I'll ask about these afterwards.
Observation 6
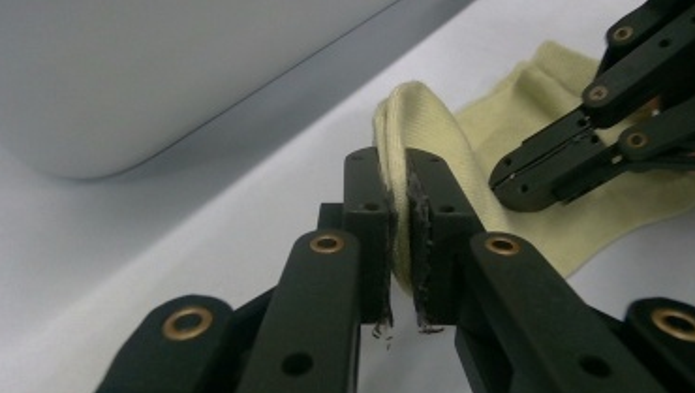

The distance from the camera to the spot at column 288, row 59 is 0.177 m.
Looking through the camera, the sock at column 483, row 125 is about 0.184 m away.
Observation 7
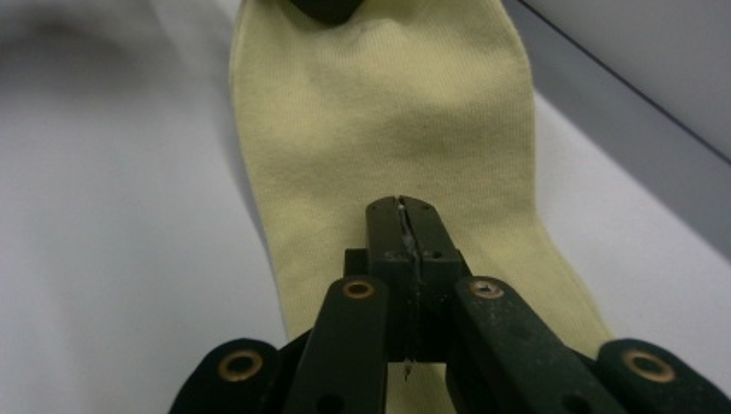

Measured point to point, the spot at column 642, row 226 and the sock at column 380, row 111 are 0.089 m apart.
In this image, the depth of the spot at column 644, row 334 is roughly 0.102 m.
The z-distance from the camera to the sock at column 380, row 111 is 0.114 m.
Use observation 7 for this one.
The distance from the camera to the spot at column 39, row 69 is 0.154 m.
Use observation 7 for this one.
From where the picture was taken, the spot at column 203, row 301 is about 0.112 m away.
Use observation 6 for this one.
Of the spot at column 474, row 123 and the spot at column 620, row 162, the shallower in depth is the spot at column 620, row 162.
